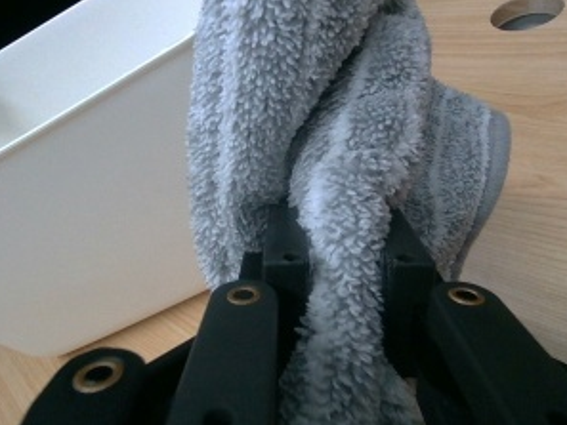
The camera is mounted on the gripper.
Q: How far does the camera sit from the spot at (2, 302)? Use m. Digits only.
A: 0.232
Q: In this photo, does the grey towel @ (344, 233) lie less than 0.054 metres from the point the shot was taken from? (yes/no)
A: No
